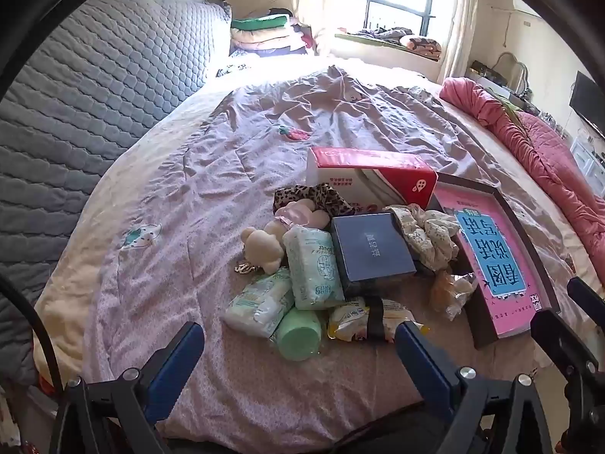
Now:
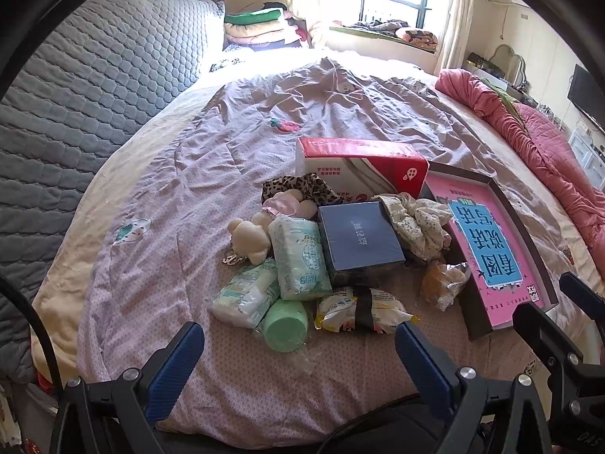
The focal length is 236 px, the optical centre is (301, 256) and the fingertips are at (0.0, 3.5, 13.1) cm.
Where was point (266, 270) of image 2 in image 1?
[280, 279]
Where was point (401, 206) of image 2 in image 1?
[411, 217]
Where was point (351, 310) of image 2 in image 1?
[363, 320]
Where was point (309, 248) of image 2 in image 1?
[323, 258]
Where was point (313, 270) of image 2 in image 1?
[328, 280]
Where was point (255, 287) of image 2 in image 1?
[270, 297]
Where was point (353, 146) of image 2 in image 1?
[364, 157]
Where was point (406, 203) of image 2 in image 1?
[416, 214]
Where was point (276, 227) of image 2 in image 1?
[291, 238]
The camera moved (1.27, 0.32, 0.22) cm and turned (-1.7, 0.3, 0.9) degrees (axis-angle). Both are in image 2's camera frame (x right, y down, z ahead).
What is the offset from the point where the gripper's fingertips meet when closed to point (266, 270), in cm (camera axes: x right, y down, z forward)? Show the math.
Same point in image 1: (280, 279)
Lens distortion: small
Without the rotation = (280, 279) rotated by (1.7, -0.3, -0.9) degrees = (279, 272)
Disparity in x = 279 - 266 = 13 px
Pixels from centre = 279 - 301 = -22 px
Depth = (focal length * move right - pixels from centre * move ahead) / disparity = (236 * 1.27 - (-22) * 0.22) / 13 = (299.72 - (-4.84)) / 13 = 304.56 / 13 = 23.4 cm
Right of the camera = (x - centre x) * depth / focal length = (266 - 301) * 23.4 / 236 = -3.5 cm
Down from the camera = (y - centre y) * depth / focal length = (270 - 256) * 23.4 / 236 = 1.4 cm
Offset = (right, down, depth) - fingertips = (-3.5, 1.4, 23.4) - (0.0, 3.5, 13.1) = (-3.5, -2.1, 10.3) cm
Would the fingertips close on that exact spot? no
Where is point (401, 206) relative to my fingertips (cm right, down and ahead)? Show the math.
Same point in image 1: (411, 217)
Lens distortion: small
Without the rotation = (411, 217) rotated by (1.7, -0.3, -0.9) degrees = (409, 208)
Disparity in x = 409 - 401 = 8 px, too small to triangulate
Depth by eye ≈ 23.8 cm
Right of the camera ≈ 11.0 cm
Down from the camera ≈ -5.4 cm
Offset = (right, down, depth) - fingertips = (11.0, -5.4, 23.8) - (0.0, 3.5, 13.1) = (11.0, -8.9, 10.7) cm
Would the fingertips close on that exact spot? no
